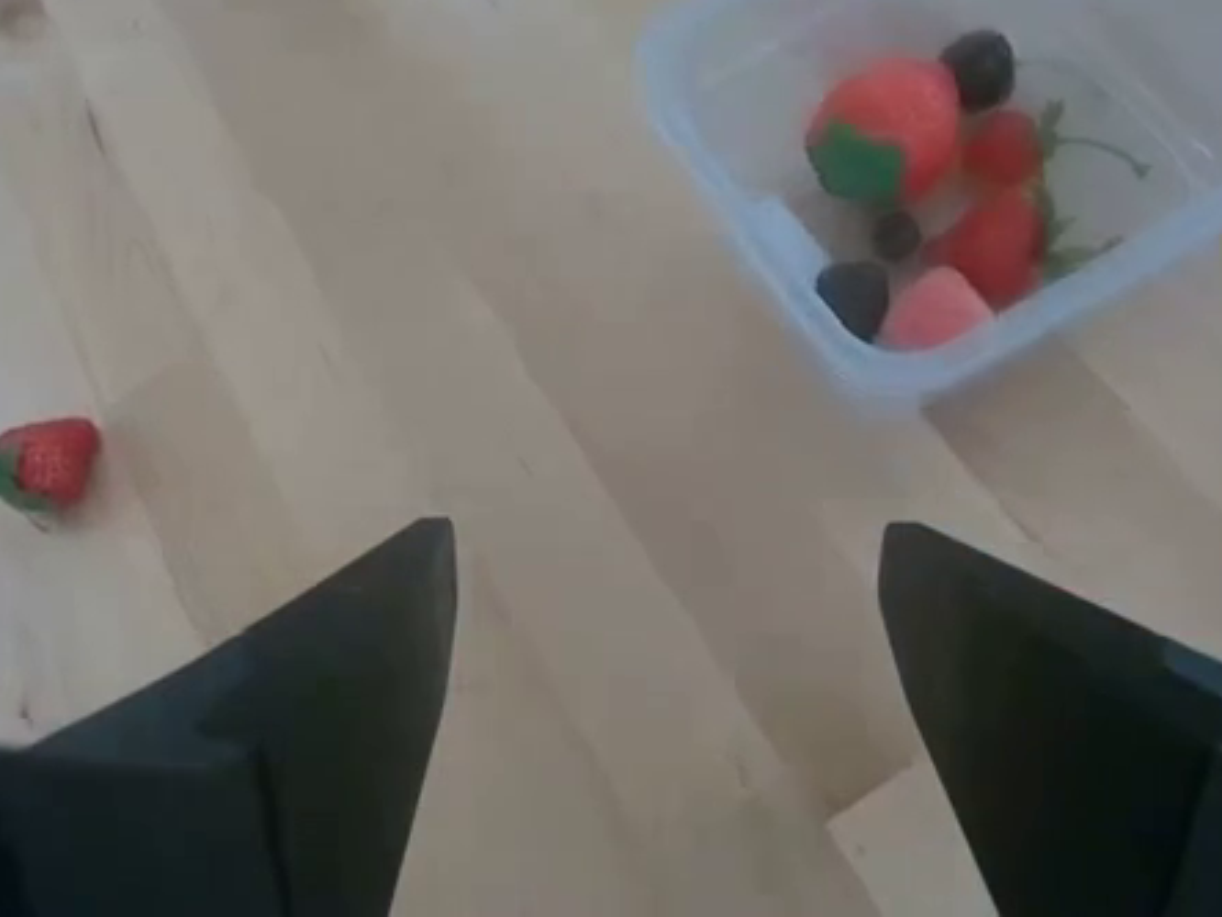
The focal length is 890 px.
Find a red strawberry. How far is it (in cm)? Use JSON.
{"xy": [31, 466], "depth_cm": 30.6}
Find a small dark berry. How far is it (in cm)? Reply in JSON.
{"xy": [898, 238], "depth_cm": 28.3}
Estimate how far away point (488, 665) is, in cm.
27.8
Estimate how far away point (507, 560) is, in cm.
28.7
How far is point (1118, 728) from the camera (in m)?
0.07
